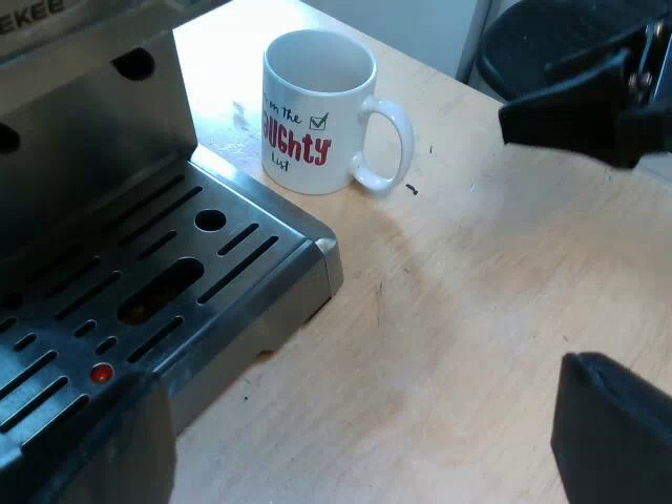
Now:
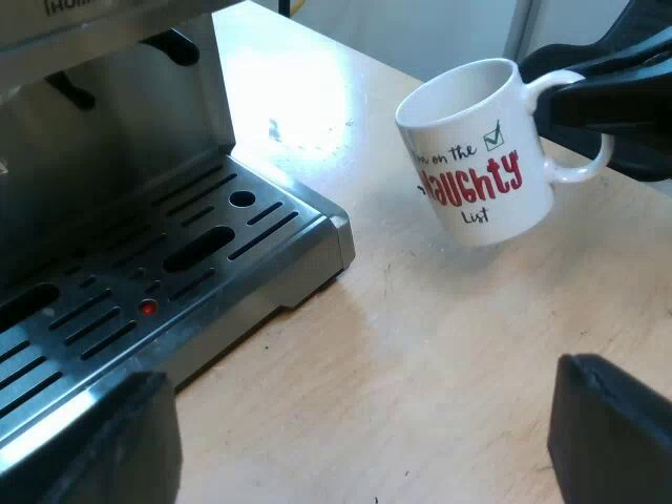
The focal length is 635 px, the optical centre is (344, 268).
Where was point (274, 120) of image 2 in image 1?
[238, 103]
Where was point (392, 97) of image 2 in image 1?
hidden
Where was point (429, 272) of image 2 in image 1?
[427, 291]
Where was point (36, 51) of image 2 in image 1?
out of view
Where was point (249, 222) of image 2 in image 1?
[220, 251]
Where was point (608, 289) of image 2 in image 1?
[623, 304]
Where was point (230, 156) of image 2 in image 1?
[192, 163]
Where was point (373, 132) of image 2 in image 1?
hidden
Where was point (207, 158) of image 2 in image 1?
[165, 165]
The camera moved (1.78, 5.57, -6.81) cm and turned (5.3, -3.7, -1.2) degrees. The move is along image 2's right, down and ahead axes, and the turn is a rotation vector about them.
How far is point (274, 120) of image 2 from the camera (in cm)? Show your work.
Match in image 1: (238, 103)
Lens distortion: small
With the camera's turn undone = (238, 103) rotated by (-5.3, 3.7, 1.2) degrees = (284, 164)
Shift in y = 164 - 120 = 44 px
Pixels from centre = 164 - 268 = -104 px
Depth = (focal length * move down - pixels from centre * move ahead) / shift = (635 * 5.57 - (-104) * (-6.81)) / 44 = (3536.95 - 708.24) / 44 = 2828.71 / 44 = 64.3 cm
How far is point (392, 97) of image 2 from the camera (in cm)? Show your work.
Match in image 1: hidden, so can't triangulate
Depth ~ 69.5 cm
